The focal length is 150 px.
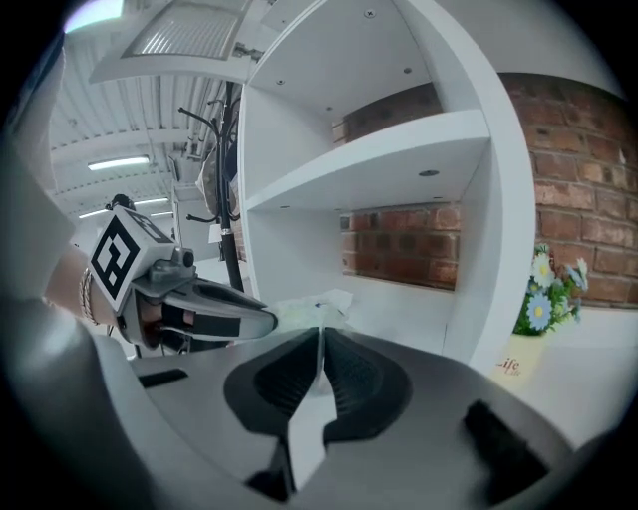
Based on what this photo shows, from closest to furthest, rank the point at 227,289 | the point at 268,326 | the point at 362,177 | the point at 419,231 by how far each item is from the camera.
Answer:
the point at 362,177, the point at 268,326, the point at 227,289, the point at 419,231

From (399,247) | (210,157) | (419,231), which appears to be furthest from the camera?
(210,157)

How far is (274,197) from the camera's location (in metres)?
0.152

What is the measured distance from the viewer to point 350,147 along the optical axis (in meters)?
0.078

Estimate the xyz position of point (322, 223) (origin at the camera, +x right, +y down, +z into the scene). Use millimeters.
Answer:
(3, -71, 328)

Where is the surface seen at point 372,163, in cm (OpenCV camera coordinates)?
(3.1, -5.5, 8.0)

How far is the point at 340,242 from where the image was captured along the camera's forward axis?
382 mm

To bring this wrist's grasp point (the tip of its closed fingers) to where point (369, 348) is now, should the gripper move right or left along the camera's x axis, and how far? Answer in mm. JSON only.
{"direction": "right", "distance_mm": 34}

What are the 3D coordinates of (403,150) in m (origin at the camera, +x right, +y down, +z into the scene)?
(0.041, -0.052, 0.061)

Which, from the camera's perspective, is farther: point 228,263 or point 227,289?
point 228,263

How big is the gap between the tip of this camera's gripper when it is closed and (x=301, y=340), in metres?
0.018

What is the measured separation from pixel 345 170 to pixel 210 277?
106.5 centimetres

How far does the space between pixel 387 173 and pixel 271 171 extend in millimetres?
204

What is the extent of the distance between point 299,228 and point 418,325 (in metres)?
0.301

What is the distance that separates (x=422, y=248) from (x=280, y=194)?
332 millimetres

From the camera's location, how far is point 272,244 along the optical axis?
245mm

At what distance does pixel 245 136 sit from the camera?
0.618 ft

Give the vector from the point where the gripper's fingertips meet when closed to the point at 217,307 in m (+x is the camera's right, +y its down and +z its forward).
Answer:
(-0.083, -0.008, 0.006)

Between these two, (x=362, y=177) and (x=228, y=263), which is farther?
(x=228, y=263)

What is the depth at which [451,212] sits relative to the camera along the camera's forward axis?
25.8 centimetres

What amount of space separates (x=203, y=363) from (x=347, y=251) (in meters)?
0.456

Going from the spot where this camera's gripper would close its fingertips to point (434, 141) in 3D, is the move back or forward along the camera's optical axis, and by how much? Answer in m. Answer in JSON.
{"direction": "back", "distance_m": 0.057}

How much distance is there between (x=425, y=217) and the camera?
0.299 m

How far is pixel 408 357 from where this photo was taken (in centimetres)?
5.7

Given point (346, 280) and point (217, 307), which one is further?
point (346, 280)

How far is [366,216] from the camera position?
0.408 metres

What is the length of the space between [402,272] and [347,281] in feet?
0.480
